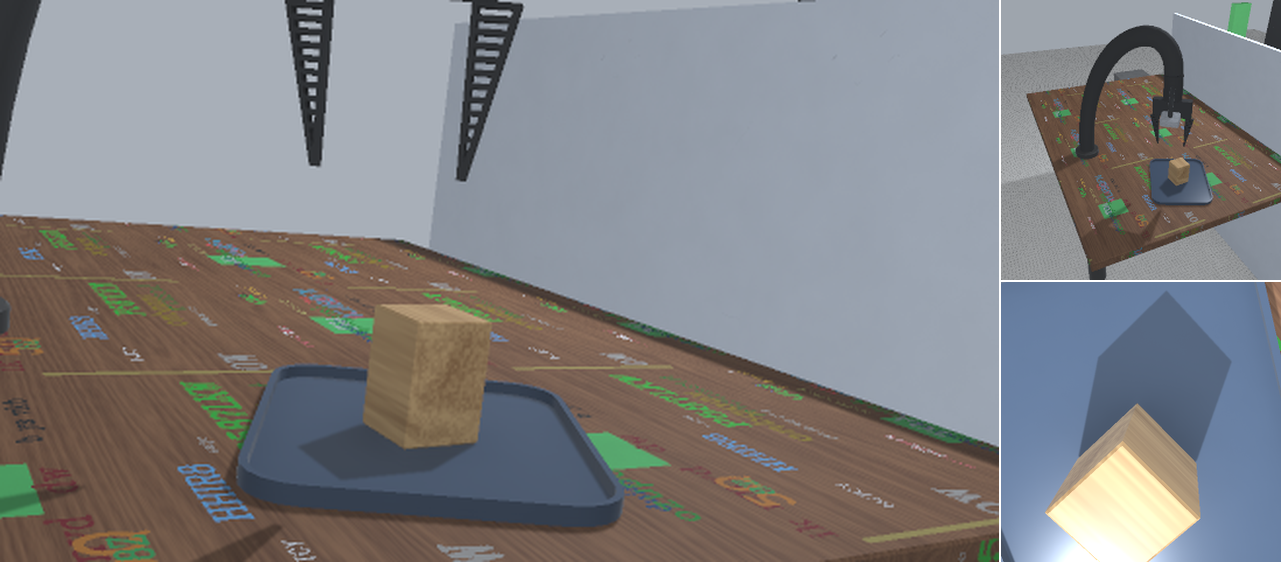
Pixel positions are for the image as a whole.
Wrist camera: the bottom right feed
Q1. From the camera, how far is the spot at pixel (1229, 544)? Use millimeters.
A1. 304 mm

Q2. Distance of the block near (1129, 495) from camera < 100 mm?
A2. no

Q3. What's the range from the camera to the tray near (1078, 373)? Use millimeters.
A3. 282 mm

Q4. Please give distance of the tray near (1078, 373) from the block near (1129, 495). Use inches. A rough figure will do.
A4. 4 in

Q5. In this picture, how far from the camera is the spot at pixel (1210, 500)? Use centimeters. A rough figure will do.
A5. 30 cm

